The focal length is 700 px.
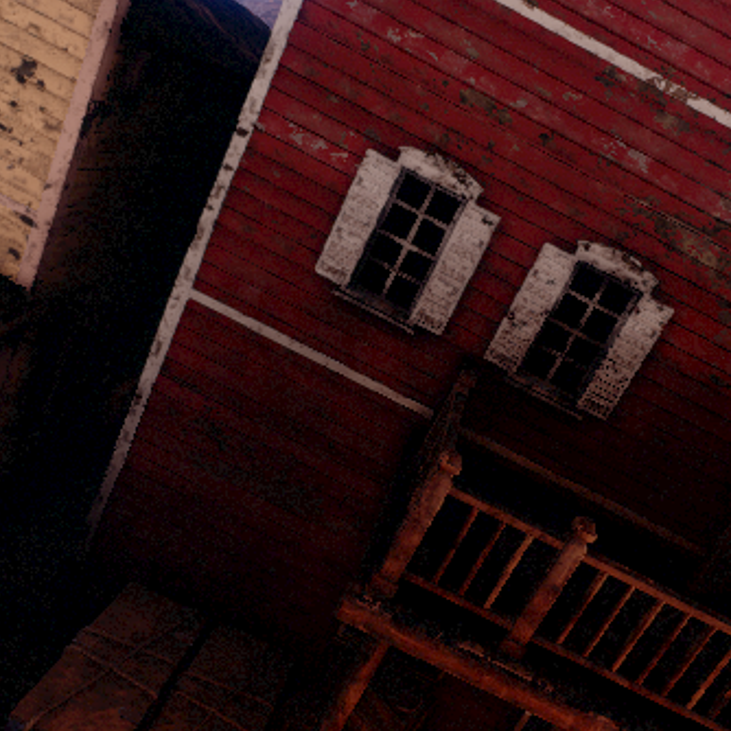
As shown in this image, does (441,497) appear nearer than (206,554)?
Yes

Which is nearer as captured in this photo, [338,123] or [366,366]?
[338,123]

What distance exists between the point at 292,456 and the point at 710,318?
4803 mm

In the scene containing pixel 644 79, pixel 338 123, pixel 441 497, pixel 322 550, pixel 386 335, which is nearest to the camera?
pixel 441 497

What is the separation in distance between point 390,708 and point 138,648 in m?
2.70

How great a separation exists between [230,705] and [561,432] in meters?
4.46

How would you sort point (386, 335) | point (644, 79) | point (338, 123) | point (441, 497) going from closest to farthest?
1. point (441, 497)
2. point (644, 79)
3. point (338, 123)
4. point (386, 335)

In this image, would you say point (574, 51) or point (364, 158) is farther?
point (364, 158)

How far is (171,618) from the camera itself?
26.5 ft

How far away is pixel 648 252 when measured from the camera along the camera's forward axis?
677 cm

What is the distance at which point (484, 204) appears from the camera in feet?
23.0

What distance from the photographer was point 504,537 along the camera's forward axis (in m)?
6.19

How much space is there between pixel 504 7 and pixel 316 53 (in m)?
1.85

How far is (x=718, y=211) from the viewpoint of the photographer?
653cm

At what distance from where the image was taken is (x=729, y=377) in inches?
273

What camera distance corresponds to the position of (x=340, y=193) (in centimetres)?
726

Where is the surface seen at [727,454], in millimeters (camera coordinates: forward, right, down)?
(7143, 3935, 960)

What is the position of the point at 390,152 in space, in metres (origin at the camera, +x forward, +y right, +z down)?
(7.06, 0.29, -2.13)

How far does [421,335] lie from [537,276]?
1377mm

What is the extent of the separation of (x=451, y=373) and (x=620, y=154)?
2792mm

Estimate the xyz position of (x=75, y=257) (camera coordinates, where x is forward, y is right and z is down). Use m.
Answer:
(8.70, -3.33, -1.26)

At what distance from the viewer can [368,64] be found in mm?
6868

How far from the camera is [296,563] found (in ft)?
28.1
